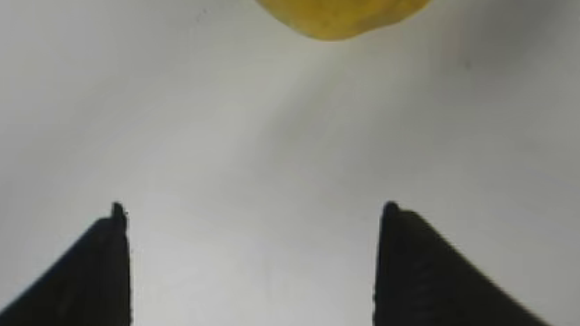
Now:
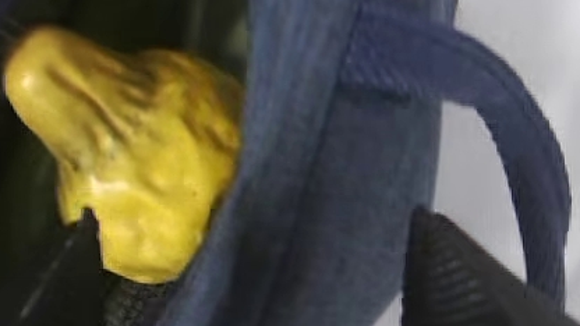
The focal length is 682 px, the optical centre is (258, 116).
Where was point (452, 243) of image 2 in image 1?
on the gripper
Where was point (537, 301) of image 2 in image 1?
on the gripper
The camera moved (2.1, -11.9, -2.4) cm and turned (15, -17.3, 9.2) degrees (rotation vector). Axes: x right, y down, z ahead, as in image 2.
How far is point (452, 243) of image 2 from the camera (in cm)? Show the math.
In image 1: it moves with the camera, so can't triangulate
Estimated depth ≈ 10.4 cm
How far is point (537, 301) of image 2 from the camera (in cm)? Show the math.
In image 1: it moves with the camera, so can't triangulate
Estimated depth ≈ 8.9 cm
